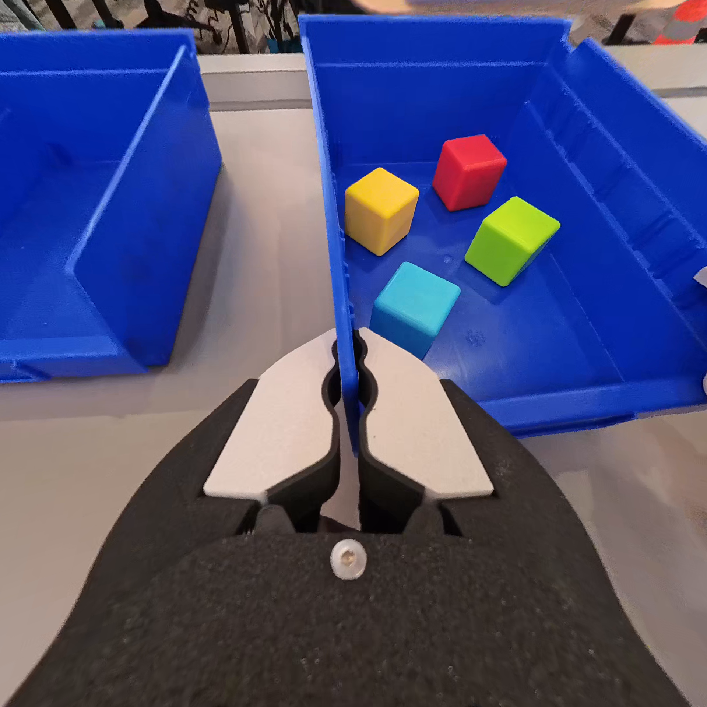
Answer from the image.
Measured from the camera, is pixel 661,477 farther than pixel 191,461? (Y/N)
Y.
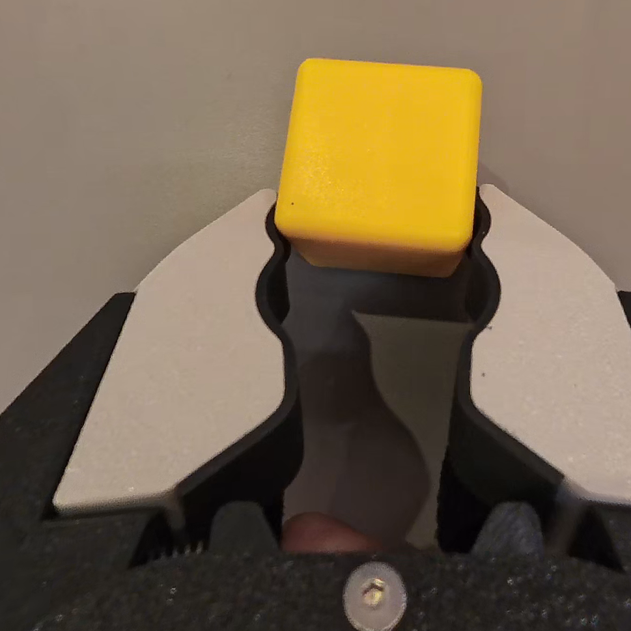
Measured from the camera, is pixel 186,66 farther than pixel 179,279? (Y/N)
Y.
